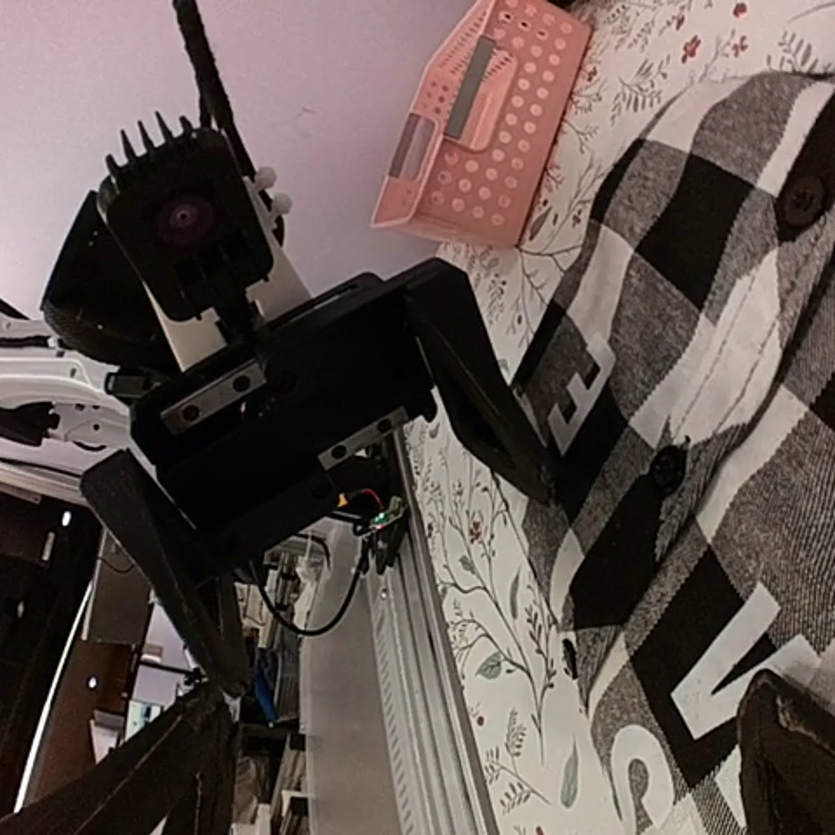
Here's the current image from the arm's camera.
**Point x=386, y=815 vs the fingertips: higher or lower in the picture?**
Point x=386, y=815 is lower in the picture.

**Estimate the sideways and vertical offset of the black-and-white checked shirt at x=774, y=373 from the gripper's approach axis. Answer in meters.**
It's 0.063 m to the right and 0.045 m up.

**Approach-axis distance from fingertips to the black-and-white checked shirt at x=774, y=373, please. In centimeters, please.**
I'd say 4.7 cm.

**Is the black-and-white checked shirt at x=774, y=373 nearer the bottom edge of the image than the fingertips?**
No.

